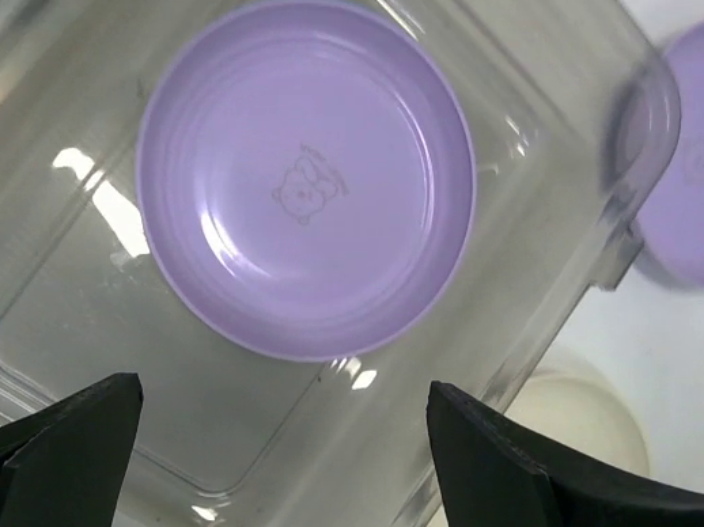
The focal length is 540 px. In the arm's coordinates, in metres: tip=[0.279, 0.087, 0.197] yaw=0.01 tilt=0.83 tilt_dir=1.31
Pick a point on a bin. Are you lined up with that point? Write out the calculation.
Bin: at (152, 359)
Where the gripper would land if lowered vertically: (205, 330)
Gap right in the picture ≈ -0.031 m
Gap up in the picture ≈ -0.018 m
Picture right, in the arm's axes = (cos(yaw), sin(yaw)) = (cos(0.01), sin(0.01)) = (1.000, 0.010)
Picture up, in the arm's axes = (-sin(yaw), cos(yaw)) = (-0.010, 1.000)
Move = gap right × picture right + gap up × picture up = -0.031 × (1.000, 0.010) + (-0.018) × (-0.010, 1.000) = (-0.031, -0.018) m
New position = tip + move = (0.279, 0.087) + (-0.031, -0.018) = (0.248, 0.069) m
Distance to move = √((-0.031)² + (-0.018)²) = 0.036 m
Lined up (within 0.02 m)? 0.036 ≥ 0.02, so no
